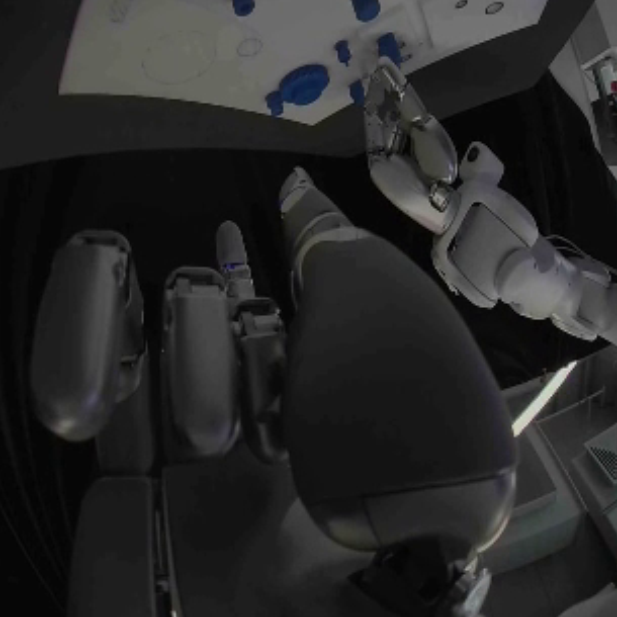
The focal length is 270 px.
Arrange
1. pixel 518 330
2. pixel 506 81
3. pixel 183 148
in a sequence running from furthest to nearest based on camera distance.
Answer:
pixel 518 330 → pixel 506 81 → pixel 183 148

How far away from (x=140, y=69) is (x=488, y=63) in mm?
518

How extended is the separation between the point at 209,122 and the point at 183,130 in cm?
3.6

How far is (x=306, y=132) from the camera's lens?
0.479 meters

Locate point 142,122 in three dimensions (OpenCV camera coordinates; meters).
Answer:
(-0.184, -0.161, 0.235)

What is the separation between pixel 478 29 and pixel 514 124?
110.9 centimetres

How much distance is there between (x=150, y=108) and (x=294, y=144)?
0.360m

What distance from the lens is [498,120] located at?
0.932 m

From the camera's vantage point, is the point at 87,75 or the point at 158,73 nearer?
the point at 87,75

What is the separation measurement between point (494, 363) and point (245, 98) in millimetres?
1362

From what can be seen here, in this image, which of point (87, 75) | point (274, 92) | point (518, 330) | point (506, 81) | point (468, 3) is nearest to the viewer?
point (87, 75)

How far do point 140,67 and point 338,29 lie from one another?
182 mm

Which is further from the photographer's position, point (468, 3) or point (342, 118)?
point (342, 118)

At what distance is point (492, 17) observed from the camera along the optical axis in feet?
0.628

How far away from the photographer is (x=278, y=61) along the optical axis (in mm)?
225

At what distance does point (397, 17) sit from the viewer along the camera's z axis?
19.0 cm

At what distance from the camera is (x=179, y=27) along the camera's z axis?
136 mm

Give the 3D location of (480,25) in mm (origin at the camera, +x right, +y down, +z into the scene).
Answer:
(208, -259, 209)

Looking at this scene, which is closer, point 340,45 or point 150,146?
point 340,45

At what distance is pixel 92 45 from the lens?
0.360 ft

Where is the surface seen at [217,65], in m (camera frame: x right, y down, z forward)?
(-0.083, -0.176, 0.198)

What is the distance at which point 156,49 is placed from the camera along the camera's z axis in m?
0.146

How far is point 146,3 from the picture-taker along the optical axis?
0.104m
